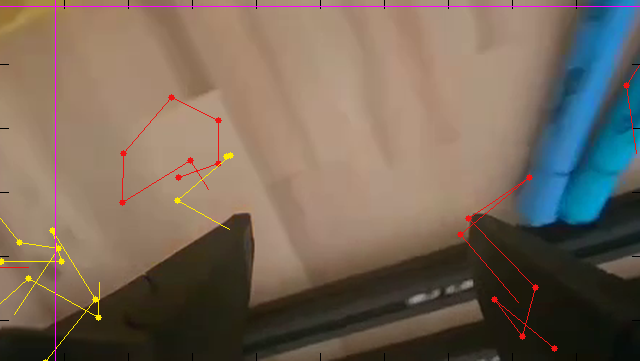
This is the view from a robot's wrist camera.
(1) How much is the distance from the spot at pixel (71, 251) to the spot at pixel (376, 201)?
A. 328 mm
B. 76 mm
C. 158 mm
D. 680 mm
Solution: C
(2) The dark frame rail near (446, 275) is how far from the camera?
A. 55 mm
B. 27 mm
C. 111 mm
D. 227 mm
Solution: D
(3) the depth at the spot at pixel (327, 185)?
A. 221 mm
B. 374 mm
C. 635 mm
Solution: A
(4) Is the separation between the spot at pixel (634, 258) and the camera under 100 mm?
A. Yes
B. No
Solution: B
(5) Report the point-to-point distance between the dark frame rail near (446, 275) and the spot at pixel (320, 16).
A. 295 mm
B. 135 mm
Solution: B
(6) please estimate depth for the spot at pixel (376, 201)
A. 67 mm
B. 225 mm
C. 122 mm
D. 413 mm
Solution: B
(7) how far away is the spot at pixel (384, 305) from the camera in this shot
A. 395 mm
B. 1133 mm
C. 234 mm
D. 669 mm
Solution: C
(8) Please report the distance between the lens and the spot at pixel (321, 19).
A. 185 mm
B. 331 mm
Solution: A
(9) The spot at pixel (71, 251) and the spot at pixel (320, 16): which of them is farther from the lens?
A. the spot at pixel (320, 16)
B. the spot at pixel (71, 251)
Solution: B
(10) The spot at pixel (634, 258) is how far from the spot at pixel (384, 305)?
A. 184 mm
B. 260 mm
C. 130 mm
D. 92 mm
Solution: C
